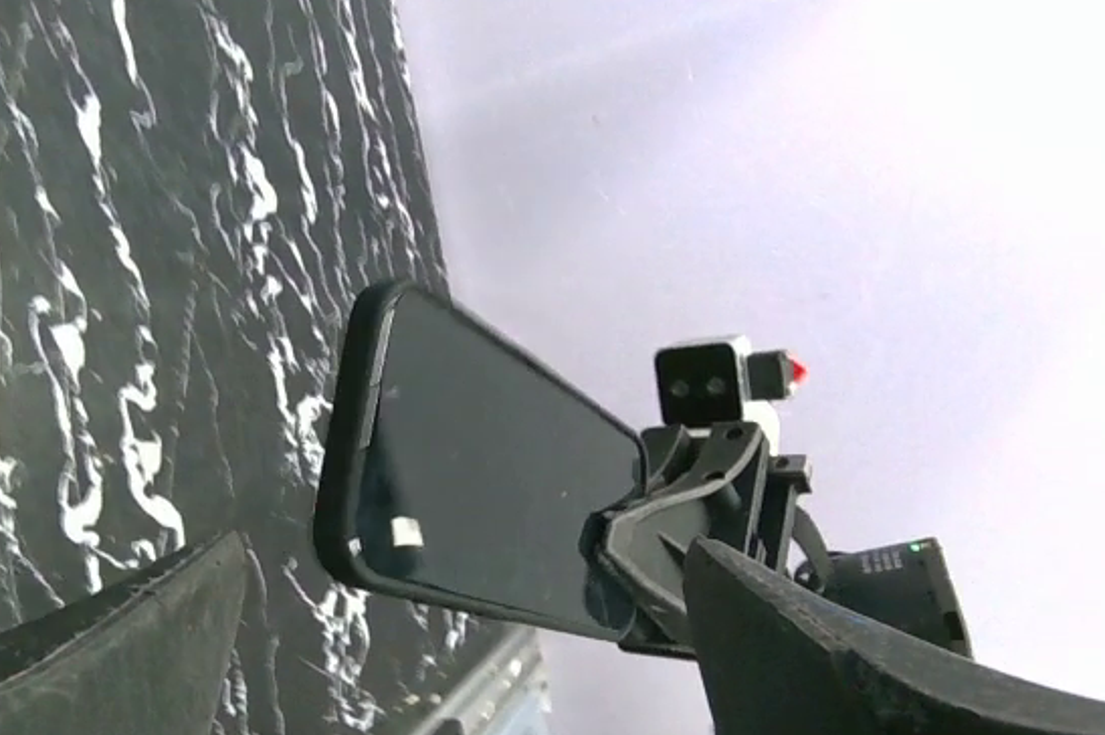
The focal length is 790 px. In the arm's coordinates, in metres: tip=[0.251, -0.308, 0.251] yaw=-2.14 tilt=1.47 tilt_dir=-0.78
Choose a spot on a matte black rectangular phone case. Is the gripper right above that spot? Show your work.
Matte black rectangular phone case: at (368, 332)
Where the gripper would land: left of the image
Error right in the image ≈ -0.006 m (measured in the arm's xy plane; from this camera angle, the point appears right of the landing spot)
Error up in the image ≈ 0.053 m
Image right, in the arm's axes = (cos(yaw), sin(yaw)) = (cos(-2.14), sin(-2.14)) = (-0.539, -0.842)
Image up, in the arm's axes = (-sin(yaw), cos(yaw)) = (0.842, -0.539)
Move = error right × image right + error up × image up = -0.006 × (-0.539, -0.842) + 0.053 × (0.842, -0.539) = (0.048, -0.024) m
Goal = tip + move = (0.251, -0.308) + (0.048, -0.024) = (0.299, -0.332) m
Distance to move = √(0.048² + (-0.024)²) = 0.054 m
Lined up (within 0.02 m)? 0.054 ≥ 0.02, so no
